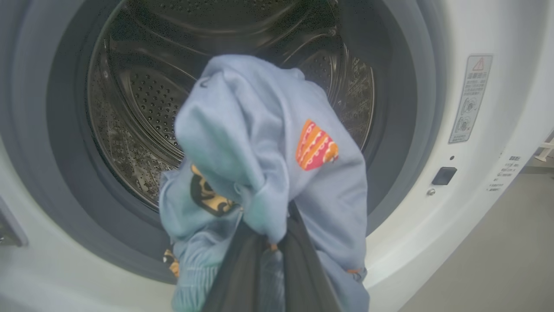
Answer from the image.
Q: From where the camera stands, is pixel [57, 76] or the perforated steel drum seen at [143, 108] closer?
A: Pixel [57, 76].
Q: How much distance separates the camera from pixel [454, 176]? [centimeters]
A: About 21.4 centimeters.
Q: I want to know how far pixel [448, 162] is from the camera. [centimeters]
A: About 20.2 centimeters.
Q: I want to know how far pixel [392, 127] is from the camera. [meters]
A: About 0.197 meters.
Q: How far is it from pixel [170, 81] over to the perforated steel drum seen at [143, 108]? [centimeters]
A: About 7.3 centimeters.
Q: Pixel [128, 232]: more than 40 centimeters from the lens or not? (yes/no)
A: No.
